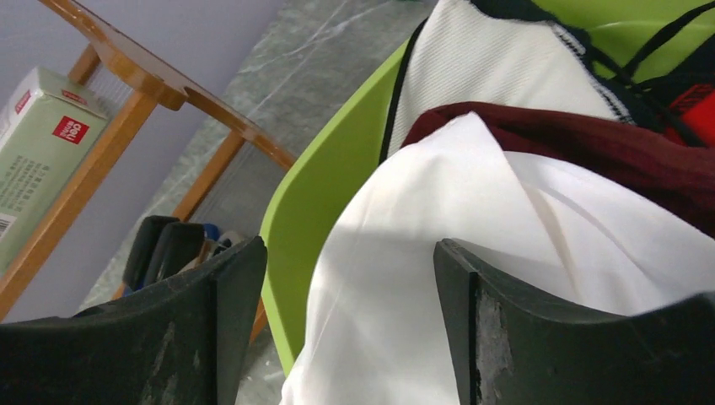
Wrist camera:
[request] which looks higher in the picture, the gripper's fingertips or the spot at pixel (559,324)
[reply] The gripper's fingertips
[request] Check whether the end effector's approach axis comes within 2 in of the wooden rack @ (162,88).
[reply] No
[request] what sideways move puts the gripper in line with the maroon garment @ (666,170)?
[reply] Right by 4.3 in
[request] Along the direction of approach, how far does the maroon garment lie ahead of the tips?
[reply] Roughly 0.3 in
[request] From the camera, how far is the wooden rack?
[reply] Roughly 7.4 in
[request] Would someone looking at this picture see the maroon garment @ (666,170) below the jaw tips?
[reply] No
